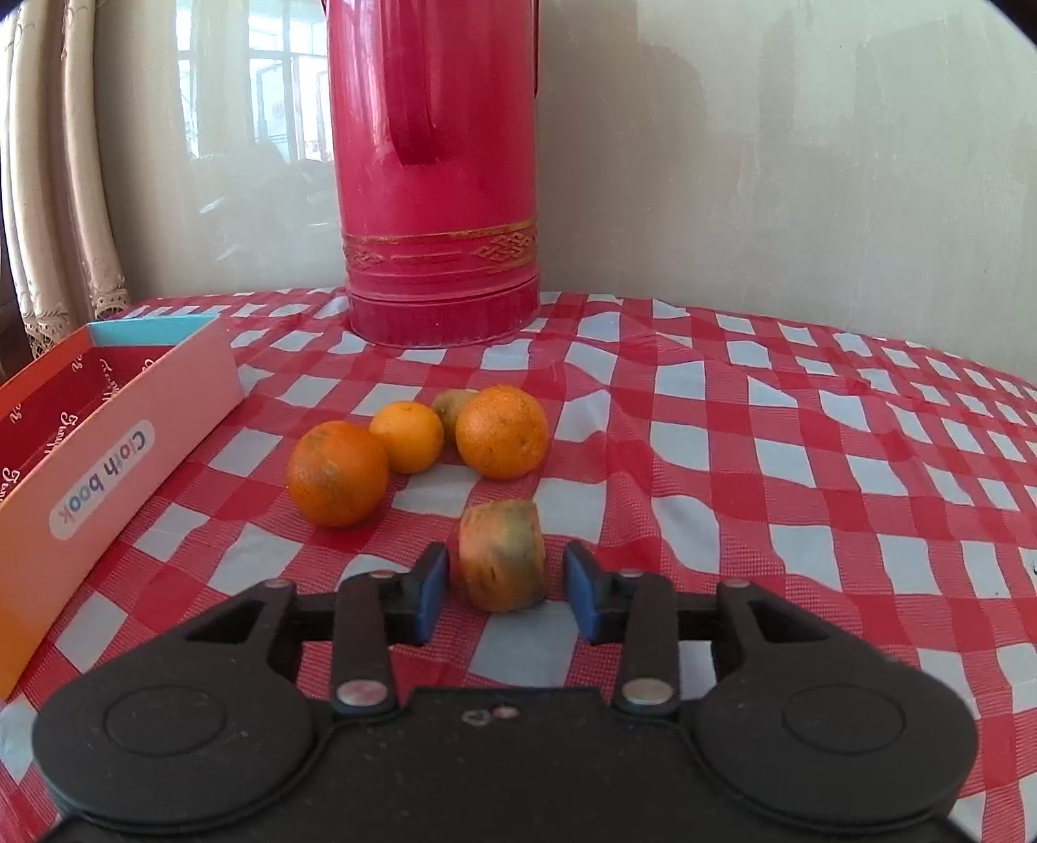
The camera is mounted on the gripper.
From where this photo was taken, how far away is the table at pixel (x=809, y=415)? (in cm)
24.4cm
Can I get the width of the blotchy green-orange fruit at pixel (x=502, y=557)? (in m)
0.027m
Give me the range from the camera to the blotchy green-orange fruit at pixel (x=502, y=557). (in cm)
14.2cm
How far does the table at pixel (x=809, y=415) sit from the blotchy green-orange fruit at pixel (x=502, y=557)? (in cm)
21.2cm
